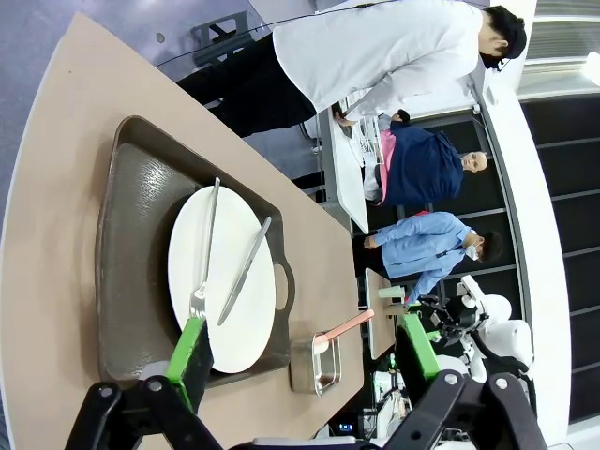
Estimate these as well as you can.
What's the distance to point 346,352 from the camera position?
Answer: about 101.1 centimetres
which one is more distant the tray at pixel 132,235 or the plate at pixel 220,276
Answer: the plate
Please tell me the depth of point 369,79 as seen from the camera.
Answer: about 101.5 centimetres
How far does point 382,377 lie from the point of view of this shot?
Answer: about 202.4 centimetres
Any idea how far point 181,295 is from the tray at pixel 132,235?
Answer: about 8.7 centimetres
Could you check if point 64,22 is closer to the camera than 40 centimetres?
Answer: no
